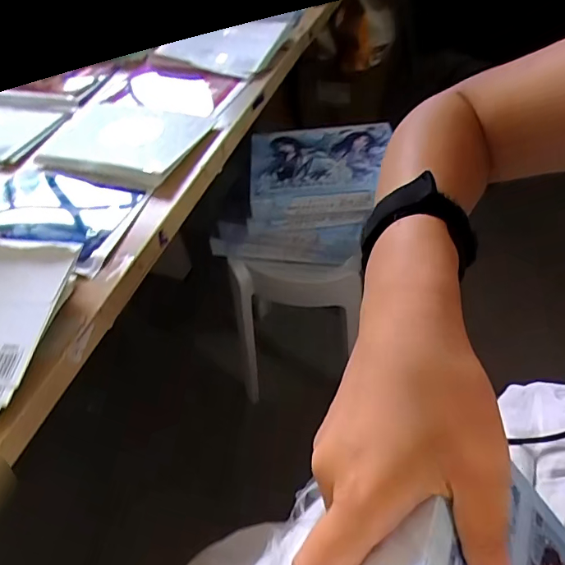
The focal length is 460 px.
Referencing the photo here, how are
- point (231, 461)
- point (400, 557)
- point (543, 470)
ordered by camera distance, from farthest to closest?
point (231, 461) > point (543, 470) > point (400, 557)

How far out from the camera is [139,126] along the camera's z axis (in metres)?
0.542

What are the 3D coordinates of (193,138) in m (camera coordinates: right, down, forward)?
(-0.106, -0.171, 0.543)

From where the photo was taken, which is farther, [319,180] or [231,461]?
[231,461]

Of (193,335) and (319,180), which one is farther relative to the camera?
(193,335)

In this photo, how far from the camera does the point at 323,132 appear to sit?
2.617ft

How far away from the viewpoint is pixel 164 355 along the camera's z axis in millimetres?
1078

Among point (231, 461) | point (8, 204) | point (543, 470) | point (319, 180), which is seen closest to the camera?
point (543, 470)

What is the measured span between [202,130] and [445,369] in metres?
0.462

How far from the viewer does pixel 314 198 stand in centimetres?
67.6

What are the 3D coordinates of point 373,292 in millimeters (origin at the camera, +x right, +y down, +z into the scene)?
(42, 5, 214)

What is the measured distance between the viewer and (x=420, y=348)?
0.184m

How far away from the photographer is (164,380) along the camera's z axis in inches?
42.17

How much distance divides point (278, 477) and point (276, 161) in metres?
0.733

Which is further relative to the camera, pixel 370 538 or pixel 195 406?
pixel 195 406

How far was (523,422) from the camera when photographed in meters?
0.420

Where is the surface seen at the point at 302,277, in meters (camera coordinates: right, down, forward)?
(0.035, -0.008, 0.791)

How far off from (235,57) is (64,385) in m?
0.621

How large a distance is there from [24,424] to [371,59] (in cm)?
174.9

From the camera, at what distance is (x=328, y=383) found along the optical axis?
115.1 cm

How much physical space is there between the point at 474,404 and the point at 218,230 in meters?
0.657

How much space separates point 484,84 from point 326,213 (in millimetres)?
416

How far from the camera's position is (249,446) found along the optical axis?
3.572ft
